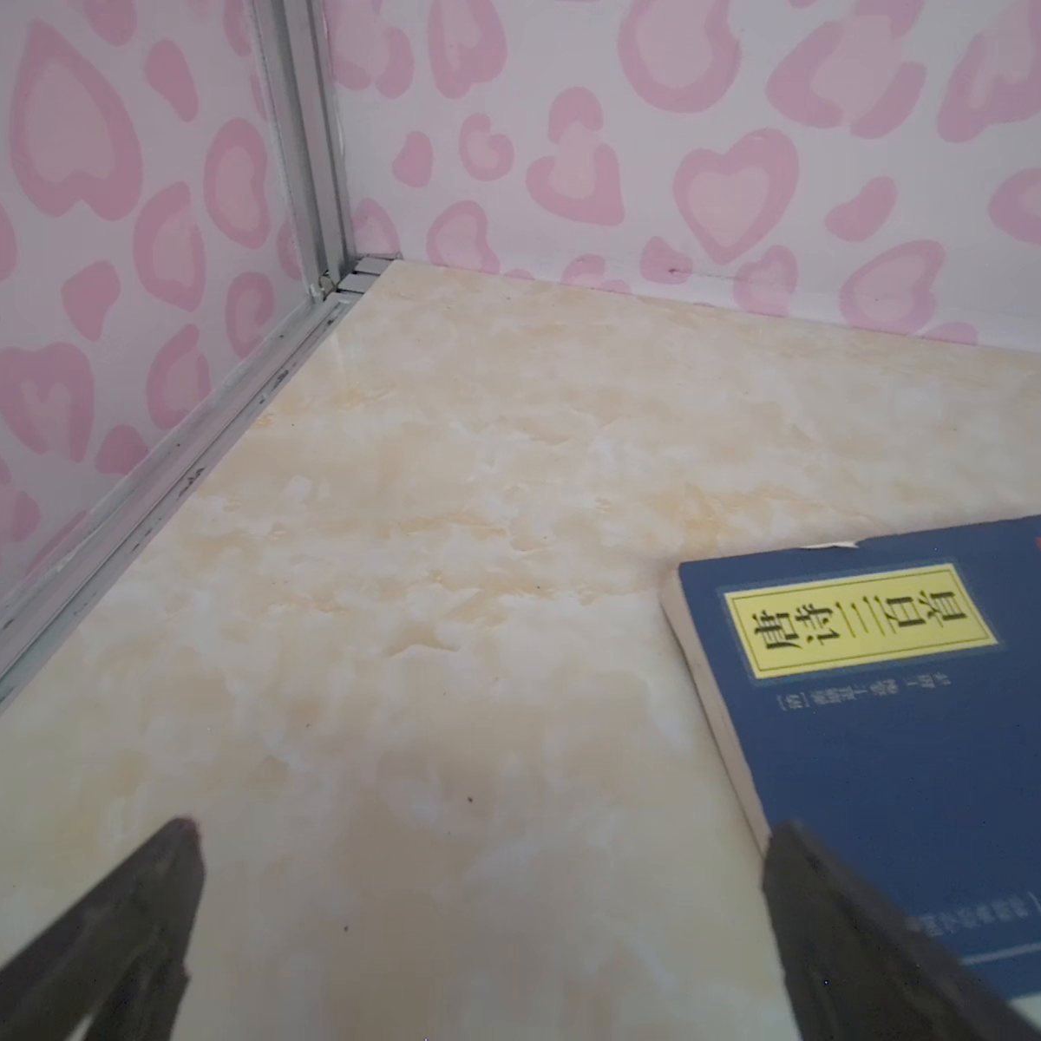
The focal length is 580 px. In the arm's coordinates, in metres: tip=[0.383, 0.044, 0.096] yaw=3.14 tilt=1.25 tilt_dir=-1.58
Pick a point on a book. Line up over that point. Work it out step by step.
Book: at (1018, 738)
Spot straight below the gripper: (469, 972)
Error right in the picture ≈ 0.175 m
Error up in the picture ≈ 0.052 m
Picture right, in the arm's axes = (cos(yaw), sin(yaw)) = (cos(3.14), sin(3.14)) = (-1.000, 0.002)
Picture up, in the arm's axes = (-sin(yaw), cos(yaw)) = (-0.002, -1.000)
Move = error right * picture right + error up * picture up = 0.175 * (-1.000, 0.002) + 0.052 * (-0.002, -1.000) = (-0.175, -0.052) m
New position = tip + move = (0.383, 0.044) + (-0.175, -0.052) = (0.208, -0.008) m
Length of the move = sqrt((-0.175)^2 + (-0.052)^2) = 0.183 m
Lined up before the move (within 0.02 m)? 0.183 >= 0.02, so no
